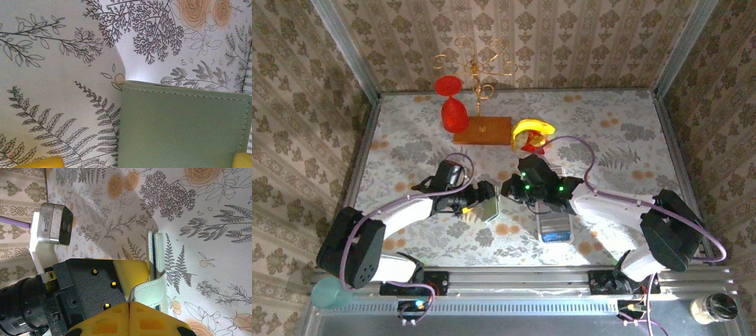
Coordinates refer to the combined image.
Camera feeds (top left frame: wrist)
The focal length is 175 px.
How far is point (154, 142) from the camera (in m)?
0.10
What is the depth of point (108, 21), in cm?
10.1
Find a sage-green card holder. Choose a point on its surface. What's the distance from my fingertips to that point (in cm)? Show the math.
Where the fingertips would meet: pixel (148, 163), depth ≈ 9.4 cm
Sage-green card holder: pixel (179, 139), depth ≈ 9.7 cm
Ahead = object depth - fingertip depth = 9.7 - 9.4 = 0.3 cm
Right of the fingertips ≈ 1.7 cm
Down from the fingertips ≈ -1.2 cm
Total distance = sqrt(ahead^2 + right^2 + down^2) = sqrt(0.3^2 + 1.7^2 + (-1.2)^2) = 2.1 cm
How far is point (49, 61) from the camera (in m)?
0.09
